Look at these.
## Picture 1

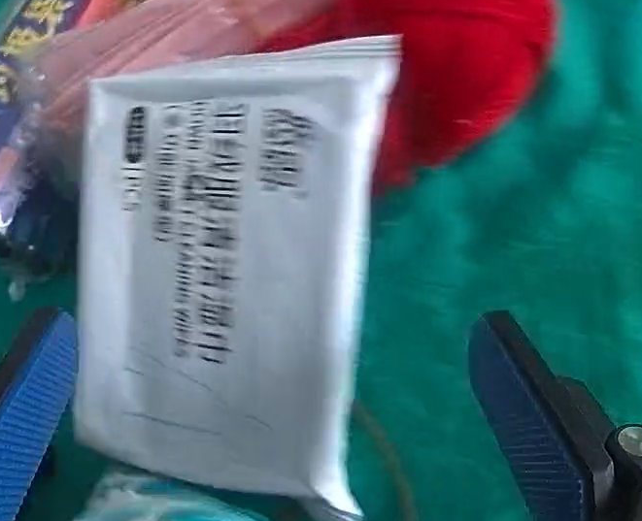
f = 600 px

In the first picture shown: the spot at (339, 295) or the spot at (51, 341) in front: spot at (51, 341)
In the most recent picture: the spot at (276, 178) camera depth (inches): 5.3
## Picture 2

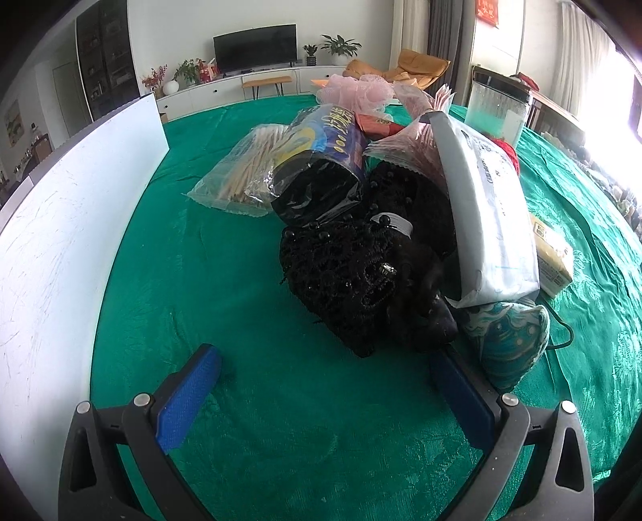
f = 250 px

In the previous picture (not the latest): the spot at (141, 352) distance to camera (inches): 5.5
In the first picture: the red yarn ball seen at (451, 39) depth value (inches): 5.6
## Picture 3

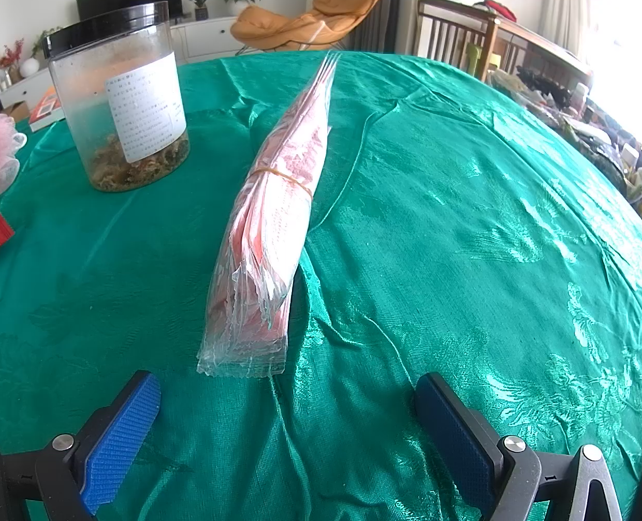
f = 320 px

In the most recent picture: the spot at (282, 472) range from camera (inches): 3.4
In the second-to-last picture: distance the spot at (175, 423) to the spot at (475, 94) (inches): 15.7
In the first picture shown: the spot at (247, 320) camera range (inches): 5.4
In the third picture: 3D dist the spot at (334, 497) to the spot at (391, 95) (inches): 14.1
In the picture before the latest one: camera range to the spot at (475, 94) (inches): 8.1
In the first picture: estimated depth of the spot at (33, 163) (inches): 7.2
